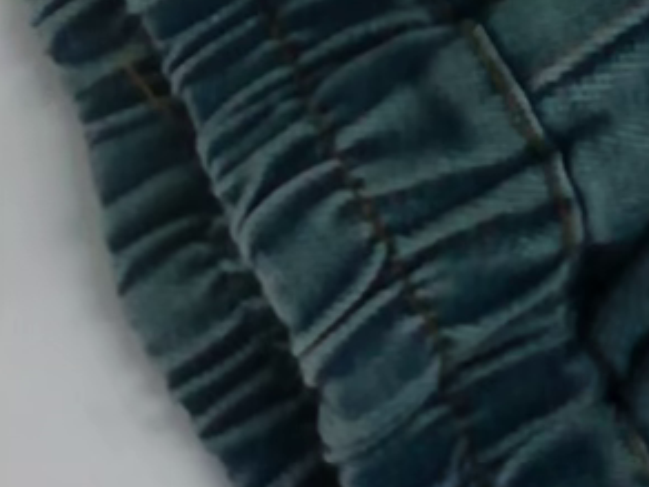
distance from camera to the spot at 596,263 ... 20.3 centimetres.
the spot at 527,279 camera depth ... 19.7 centimetres.
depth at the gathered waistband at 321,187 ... 19.4 centimetres.
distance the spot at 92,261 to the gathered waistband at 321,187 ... 4.1 centimetres.
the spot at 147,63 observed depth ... 20.9 centimetres.
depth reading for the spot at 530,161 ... 19.4 centimetres.
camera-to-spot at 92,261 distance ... 21.2 centimetres.
